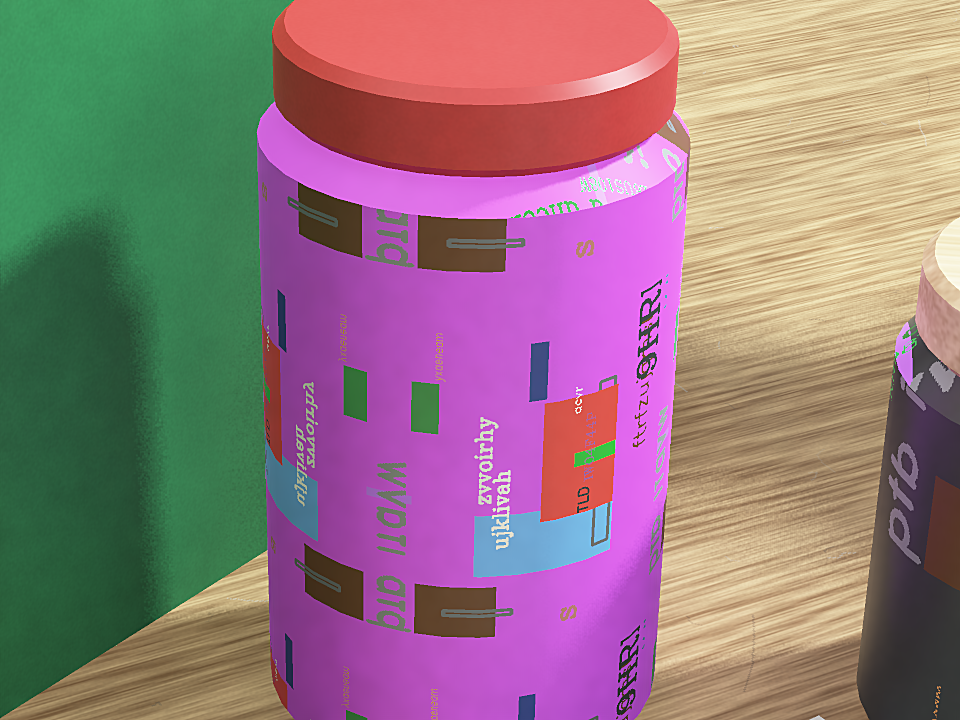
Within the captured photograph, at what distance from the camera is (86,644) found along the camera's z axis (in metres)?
0.450

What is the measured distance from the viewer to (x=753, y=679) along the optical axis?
452 mm

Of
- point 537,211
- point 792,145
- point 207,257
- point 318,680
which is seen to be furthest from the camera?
point 792,145

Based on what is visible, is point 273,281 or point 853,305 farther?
point 853,305

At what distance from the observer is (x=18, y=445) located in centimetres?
41.7

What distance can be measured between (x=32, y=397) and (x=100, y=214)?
36mm

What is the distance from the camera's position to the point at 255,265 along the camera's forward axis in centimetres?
45.8

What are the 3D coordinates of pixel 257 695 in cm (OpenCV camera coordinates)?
(-4.3, 6.5, 44.4)

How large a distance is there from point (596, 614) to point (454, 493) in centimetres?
4.0

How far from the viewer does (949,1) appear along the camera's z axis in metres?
0.826

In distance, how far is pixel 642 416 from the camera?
0.395 metres

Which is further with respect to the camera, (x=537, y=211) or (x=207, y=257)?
(x=207, y=257)

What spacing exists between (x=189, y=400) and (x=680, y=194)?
0.391ft

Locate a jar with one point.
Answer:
(469, 354)

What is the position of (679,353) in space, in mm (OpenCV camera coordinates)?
(50, -2, 576)

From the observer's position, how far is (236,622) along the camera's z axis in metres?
0.466

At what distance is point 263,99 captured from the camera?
445 mm

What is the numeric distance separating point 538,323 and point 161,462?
0.365 ft
